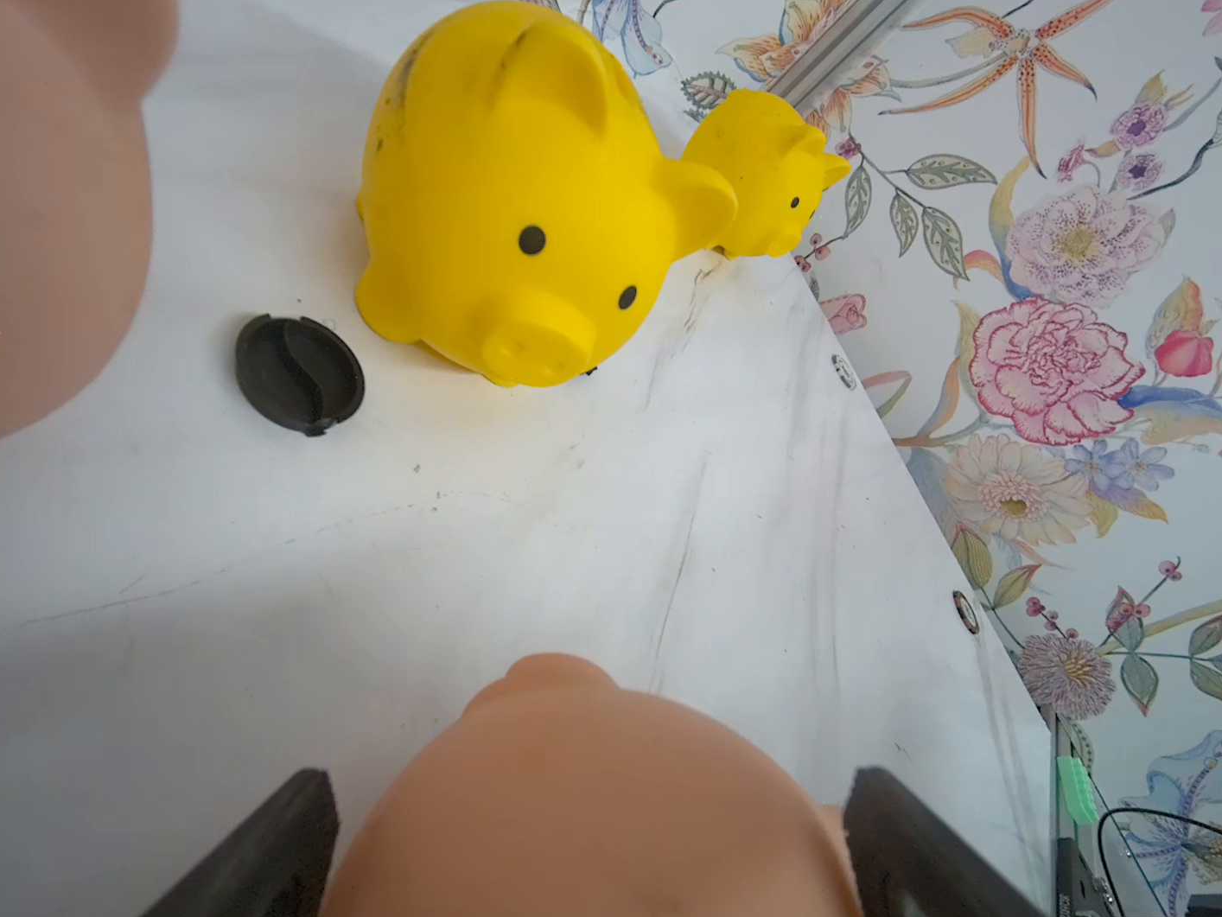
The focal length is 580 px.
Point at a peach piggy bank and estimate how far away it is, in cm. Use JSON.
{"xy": [655, 906], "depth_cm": 7.3}
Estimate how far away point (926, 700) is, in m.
0.40
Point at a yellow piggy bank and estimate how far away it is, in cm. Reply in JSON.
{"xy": [753, 142], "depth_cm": 42.2}
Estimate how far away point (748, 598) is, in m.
0.30
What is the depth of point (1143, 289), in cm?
56.2
